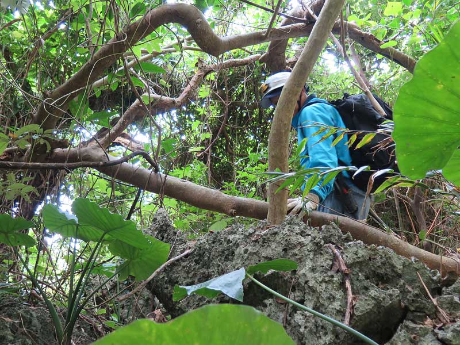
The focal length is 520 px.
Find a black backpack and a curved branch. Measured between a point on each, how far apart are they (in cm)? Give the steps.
Black backpack: at (366, 123), depth ~ 270.7 cm
Curved branch: at (169, 101), depth ~ 318.2 cm
Difference in the image plane ~ 109.4 cm
Depth difference = 318.2 - 270.7 = 47.5 cm
Distance = sqrt(difference in the image plane**2 + depth difference**2) = sqrt(109.4**2 + 47.5**2) = 119.3 cm
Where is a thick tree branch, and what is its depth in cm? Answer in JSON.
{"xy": [200, 38], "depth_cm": 242.1}
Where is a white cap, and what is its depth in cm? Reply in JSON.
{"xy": [272, 87], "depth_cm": 291.7}
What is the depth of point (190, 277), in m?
1.860
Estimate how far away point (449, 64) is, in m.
1.384
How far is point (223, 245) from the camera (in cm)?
188.5
